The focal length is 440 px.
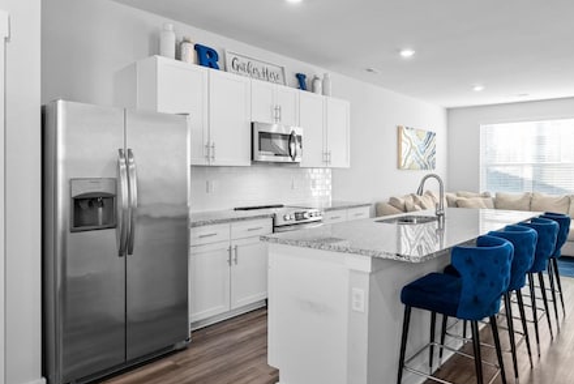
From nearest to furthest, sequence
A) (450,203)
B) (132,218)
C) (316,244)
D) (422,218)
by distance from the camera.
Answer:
(316,244)
(132,218)
(422,218)
(450,203)

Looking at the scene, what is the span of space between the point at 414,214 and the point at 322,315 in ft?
6.01

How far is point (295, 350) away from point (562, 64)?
498 cm

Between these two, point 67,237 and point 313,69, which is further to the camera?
point 313,69

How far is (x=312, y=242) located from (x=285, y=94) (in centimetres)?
255

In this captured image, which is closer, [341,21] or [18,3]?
[18,3]

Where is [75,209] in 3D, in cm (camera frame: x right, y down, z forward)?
(-126, 10, 269)

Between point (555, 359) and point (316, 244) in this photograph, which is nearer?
point (316, 244)

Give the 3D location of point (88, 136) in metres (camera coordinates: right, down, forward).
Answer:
(-1.20, -0.34, 2.70)

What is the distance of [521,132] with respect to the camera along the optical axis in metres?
8.25

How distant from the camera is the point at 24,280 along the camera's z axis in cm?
258

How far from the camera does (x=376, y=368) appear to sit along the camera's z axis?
7.55ft

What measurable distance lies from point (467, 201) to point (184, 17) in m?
5.96

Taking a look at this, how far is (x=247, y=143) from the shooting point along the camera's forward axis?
4.28 metres

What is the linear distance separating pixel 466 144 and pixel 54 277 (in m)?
8.26

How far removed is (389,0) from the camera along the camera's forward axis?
3376mm

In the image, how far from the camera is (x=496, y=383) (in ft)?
8.83

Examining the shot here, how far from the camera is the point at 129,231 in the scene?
2.87 meters

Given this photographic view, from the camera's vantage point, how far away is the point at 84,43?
3451 millimetres

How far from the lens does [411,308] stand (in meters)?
2.55

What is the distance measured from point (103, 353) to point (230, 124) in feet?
7.07

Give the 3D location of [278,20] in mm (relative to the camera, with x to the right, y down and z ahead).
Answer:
(-71, -1548, 3871)

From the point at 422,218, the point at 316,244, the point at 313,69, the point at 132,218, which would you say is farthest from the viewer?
the point at 313,69
